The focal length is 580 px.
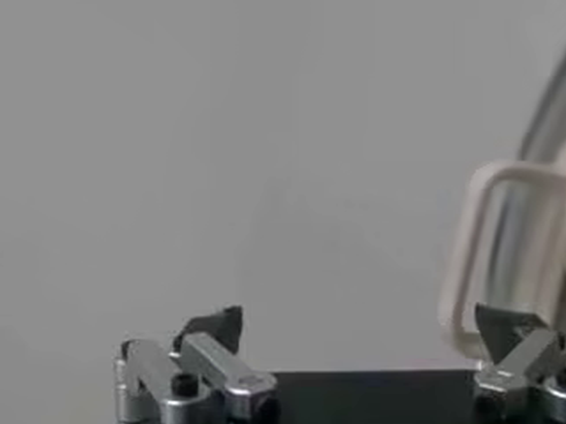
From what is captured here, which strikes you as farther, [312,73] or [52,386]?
[52,386]

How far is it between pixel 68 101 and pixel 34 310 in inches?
8.49

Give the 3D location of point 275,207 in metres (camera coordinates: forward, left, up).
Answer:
(0.589, 0.006, 0.005)

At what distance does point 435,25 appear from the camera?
0.559 meters

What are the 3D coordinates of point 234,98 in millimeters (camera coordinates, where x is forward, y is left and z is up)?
(577, 47, 113)

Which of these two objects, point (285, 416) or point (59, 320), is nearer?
point (285, 416)

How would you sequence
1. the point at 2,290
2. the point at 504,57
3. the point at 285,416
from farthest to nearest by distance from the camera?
the point at 2,290 > the point at 504,57 > the point at 285,416

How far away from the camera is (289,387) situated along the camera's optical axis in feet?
0.563

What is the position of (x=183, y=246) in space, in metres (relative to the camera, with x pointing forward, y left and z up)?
(0.601, 0.099, -0.034)

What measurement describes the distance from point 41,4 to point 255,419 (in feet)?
1.788

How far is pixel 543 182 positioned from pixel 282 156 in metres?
0.293

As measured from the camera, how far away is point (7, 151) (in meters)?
0.599

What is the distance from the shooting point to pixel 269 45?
0.568 m

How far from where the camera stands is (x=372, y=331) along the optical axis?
0.601 metres

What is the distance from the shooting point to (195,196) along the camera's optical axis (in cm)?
59.3

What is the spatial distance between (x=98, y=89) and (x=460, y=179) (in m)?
0.374

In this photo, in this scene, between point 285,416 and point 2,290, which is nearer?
point 285,416

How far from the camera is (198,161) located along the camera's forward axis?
588mm

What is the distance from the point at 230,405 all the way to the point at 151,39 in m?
0.486

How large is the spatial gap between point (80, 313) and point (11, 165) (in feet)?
0.541

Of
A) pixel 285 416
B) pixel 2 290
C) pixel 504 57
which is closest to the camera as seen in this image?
pixel 285 416

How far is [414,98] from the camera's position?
56.8 centimetres

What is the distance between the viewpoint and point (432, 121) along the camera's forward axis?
57.0 centimetres
